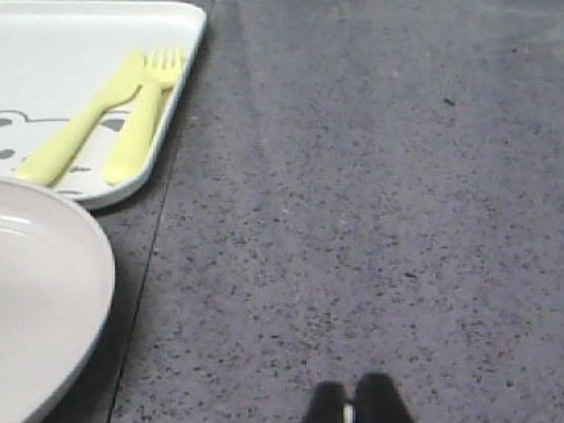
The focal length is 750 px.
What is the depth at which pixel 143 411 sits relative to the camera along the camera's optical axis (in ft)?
0.972

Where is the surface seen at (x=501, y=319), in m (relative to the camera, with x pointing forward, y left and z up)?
(0.323, -0.096, -0.047)

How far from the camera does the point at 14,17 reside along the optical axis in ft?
2.015

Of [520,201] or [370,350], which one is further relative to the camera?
[520,201]

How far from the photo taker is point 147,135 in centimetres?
44.5

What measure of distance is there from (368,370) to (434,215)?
11.2 centimetres

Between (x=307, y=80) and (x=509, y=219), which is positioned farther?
(x=307, y=80)

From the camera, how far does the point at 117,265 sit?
370 mm

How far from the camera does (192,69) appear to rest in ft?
1.766

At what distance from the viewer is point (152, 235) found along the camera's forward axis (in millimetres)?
388

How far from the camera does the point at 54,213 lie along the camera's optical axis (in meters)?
0.368

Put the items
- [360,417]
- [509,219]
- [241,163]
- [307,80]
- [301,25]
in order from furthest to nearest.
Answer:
[301,25] > [307,80] > [241,163] > [509,219] > [360,417]

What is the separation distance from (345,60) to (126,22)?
0.589 ft

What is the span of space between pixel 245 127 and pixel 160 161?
5.9cm

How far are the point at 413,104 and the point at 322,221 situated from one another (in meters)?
0.137

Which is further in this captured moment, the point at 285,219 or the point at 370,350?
the point at 285,219

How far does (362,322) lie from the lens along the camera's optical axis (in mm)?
327

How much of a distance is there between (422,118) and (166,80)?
0.168 meters

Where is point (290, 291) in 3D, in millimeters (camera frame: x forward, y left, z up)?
(345, -4, -37)

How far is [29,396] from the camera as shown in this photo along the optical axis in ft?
0.989

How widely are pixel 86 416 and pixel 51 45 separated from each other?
0.353 meters

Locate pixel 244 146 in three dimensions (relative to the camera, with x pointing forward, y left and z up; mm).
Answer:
(453, 22, 39)

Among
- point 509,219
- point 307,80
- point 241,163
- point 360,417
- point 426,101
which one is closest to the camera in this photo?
point 360,417
